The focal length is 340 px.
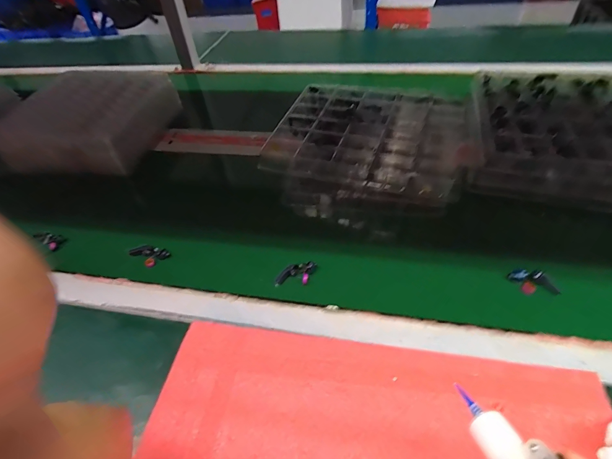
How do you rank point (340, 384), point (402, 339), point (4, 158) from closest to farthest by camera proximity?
point (340, 384) → point (402, 339) → point (4, 158)

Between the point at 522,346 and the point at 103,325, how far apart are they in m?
0.479

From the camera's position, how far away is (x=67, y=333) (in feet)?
1.377

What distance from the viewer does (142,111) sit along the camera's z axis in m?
0.706

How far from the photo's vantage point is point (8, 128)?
67.6 centimetres

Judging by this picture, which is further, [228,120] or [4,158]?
[228,120]

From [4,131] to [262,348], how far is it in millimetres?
701

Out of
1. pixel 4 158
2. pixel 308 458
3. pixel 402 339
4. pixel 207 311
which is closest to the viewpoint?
pixel 308 458

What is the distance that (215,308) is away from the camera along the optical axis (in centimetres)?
42.1

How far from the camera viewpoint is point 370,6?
2233mm

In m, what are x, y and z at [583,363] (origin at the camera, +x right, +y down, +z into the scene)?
(0.268, 0.130, 0.331)

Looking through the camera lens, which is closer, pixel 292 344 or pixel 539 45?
pixel 292 344

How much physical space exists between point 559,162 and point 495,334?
10.59 inches

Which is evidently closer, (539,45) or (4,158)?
(4,158)

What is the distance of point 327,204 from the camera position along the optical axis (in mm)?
540

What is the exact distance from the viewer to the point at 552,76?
610 mm

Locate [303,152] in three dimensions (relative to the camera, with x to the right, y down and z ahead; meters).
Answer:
(-0.004, -0.121, 0.538)

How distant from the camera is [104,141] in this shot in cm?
74.7

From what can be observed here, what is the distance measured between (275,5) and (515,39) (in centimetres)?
146.8

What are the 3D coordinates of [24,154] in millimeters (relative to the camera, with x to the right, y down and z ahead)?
(-635, -168, 774)

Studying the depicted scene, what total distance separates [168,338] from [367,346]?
22.8 centimetres

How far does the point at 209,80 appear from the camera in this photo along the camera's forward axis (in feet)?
3.157

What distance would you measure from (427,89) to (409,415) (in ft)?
1.901
